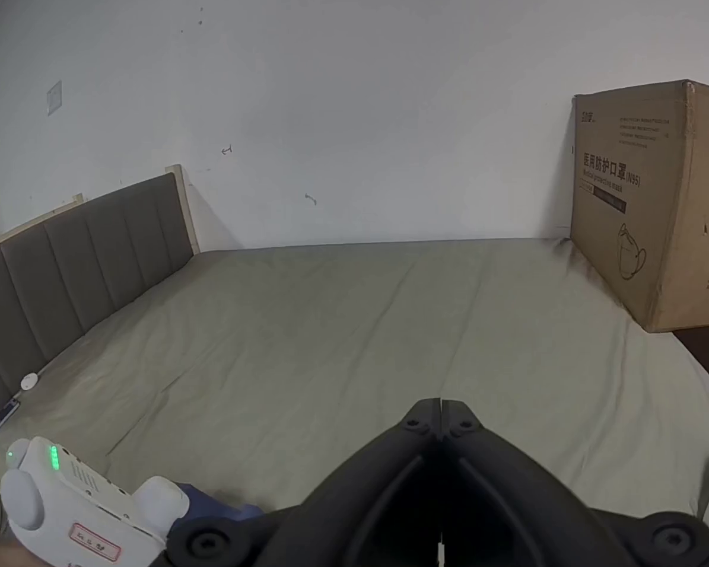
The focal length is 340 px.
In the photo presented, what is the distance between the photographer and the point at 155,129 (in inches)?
50.17

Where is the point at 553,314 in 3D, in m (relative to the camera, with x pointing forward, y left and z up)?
(0.619, -0.412, -0.071)

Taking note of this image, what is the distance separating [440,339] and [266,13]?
1.23 meters

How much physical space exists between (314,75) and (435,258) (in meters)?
0.75

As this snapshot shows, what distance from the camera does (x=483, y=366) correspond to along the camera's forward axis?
530 mm

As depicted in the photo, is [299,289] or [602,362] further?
[299,289]

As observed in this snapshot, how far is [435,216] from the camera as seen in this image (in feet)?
3.68

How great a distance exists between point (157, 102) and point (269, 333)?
122.4cm

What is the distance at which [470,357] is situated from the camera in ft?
1.83

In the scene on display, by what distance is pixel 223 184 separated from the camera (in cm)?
129.4

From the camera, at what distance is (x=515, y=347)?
55.6 cm

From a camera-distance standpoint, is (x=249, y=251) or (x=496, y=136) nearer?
(x=496, y=136)

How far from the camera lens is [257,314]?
826 millimetres

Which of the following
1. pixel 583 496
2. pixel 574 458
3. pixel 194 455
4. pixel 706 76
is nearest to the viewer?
pixel 583 496

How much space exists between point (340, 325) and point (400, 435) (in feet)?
2.11

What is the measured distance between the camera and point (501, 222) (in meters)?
1.06

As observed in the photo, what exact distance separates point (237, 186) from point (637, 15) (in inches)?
63.14

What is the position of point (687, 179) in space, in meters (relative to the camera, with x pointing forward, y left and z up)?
(0.351, -0.546, 0.173)

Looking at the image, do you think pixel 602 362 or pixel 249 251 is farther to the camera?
pixel 249 251

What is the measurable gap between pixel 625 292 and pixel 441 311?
0.44 meters

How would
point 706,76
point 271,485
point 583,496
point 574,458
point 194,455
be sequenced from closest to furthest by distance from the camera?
1. point 583,496
2. point 574,458
3. point 271,485
4. point 194,455
5. point 706,76

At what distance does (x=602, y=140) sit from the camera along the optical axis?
660 mm

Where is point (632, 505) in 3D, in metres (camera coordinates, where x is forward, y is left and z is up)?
(0.241, -0.296, -0.271)
